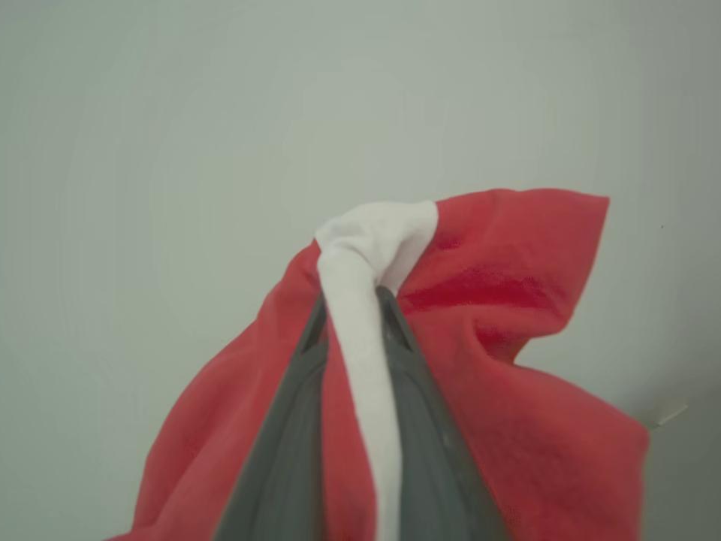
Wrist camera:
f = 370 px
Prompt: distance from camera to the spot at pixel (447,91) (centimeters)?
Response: 42.0 cm

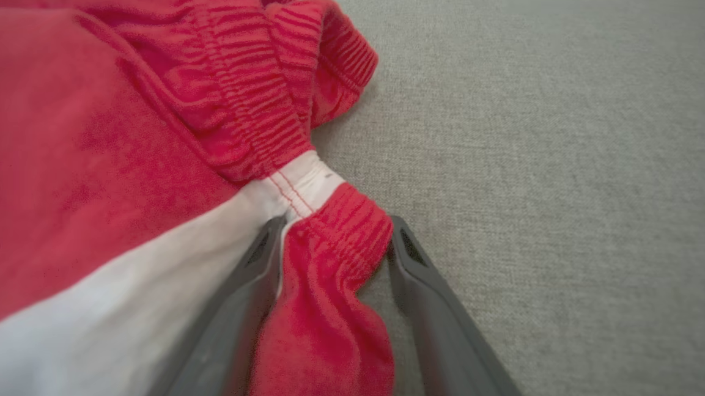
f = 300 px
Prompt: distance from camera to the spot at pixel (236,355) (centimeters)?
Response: 6.4 cm

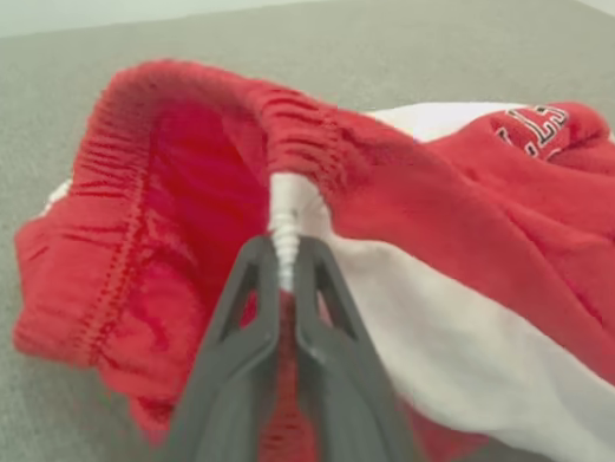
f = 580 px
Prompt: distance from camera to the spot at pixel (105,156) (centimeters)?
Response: 15.1 cm

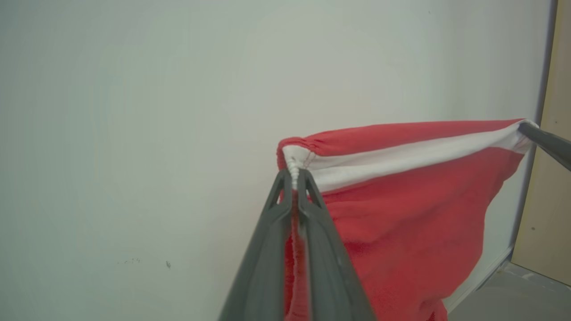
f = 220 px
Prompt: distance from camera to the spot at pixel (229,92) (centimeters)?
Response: 26.0 cm

